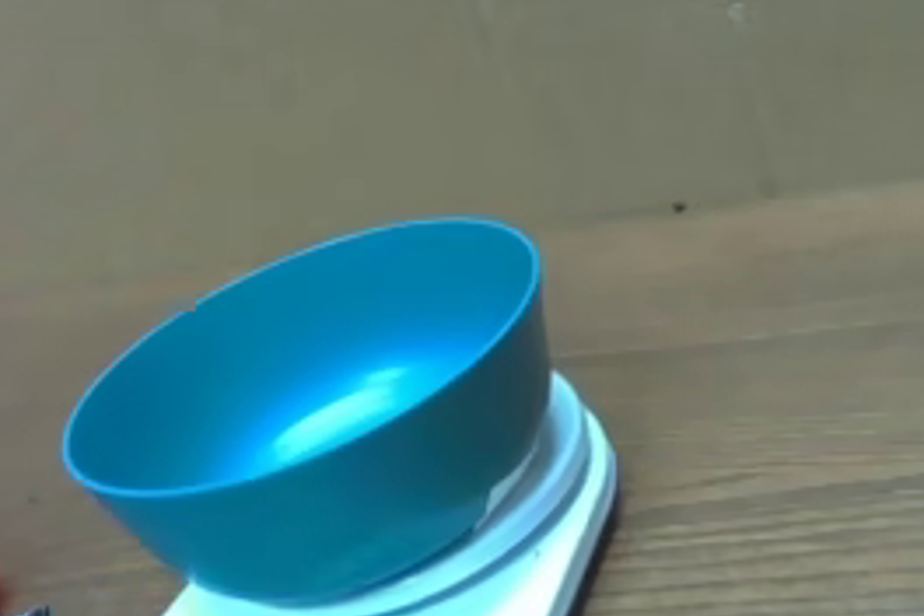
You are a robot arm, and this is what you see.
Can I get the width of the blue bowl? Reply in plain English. The blue bowl has a width of 0.137 meters.
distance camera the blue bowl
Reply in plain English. The blue bowl is at a depth of 0.466 meters.
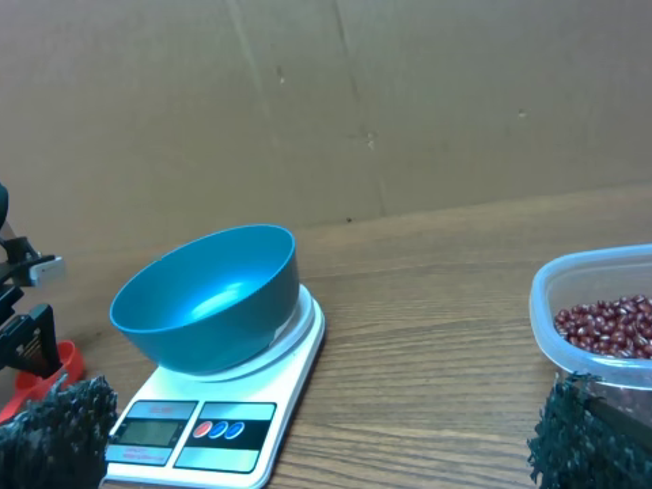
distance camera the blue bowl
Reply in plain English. The blue bowl is at a depth of 0.314 meters.
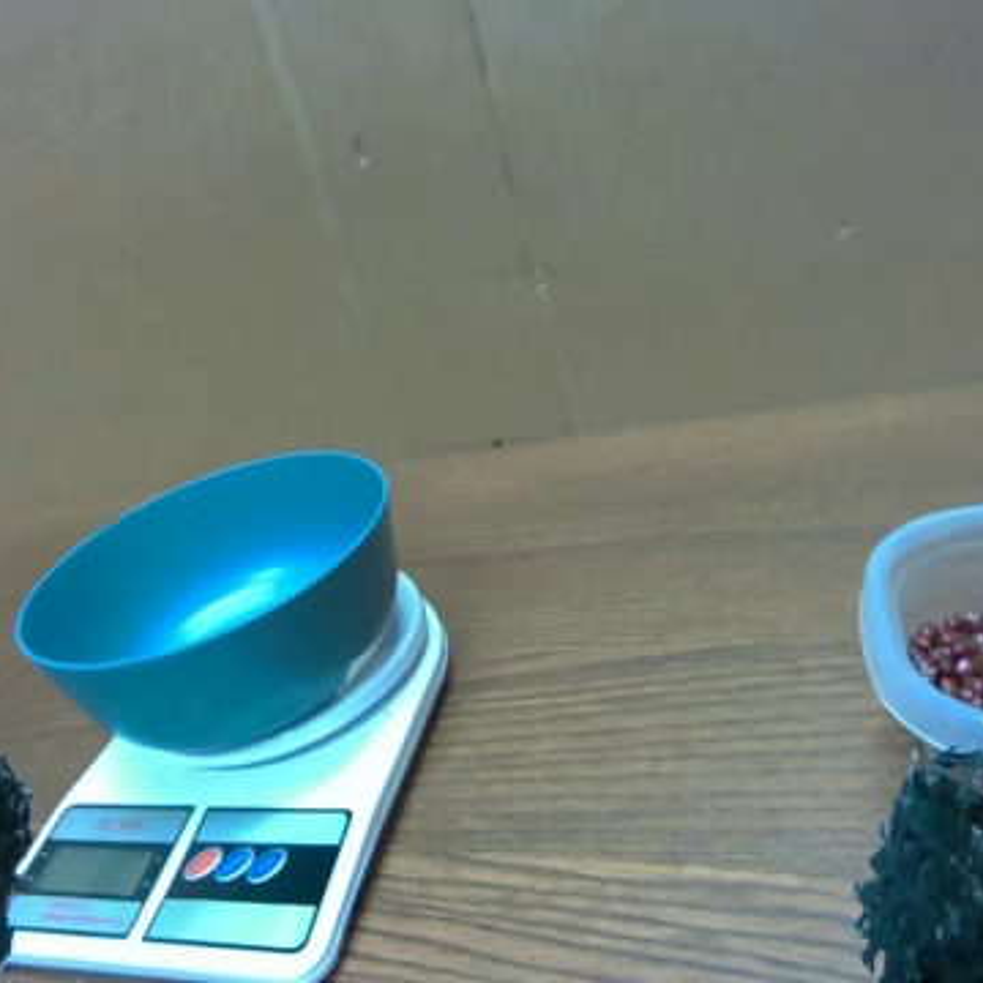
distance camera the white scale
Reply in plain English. The white scale is at a depth of 0.334 meters.
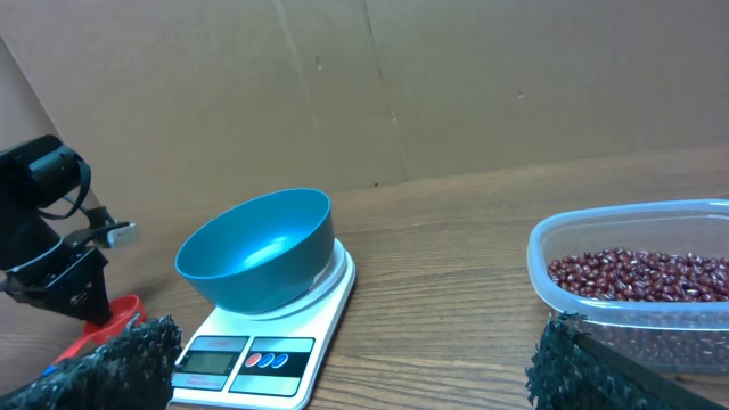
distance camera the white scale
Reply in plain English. The white scale is at a depth of 0.334 meters.
